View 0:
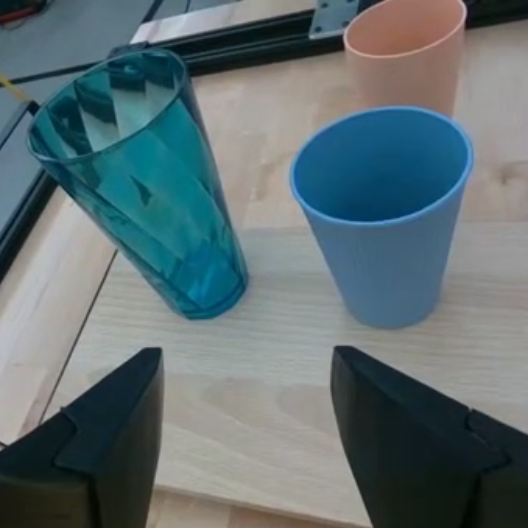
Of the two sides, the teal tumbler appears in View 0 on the left.
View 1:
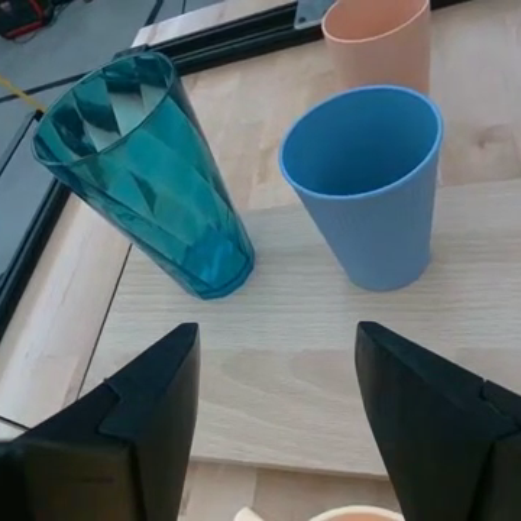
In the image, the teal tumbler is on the left.
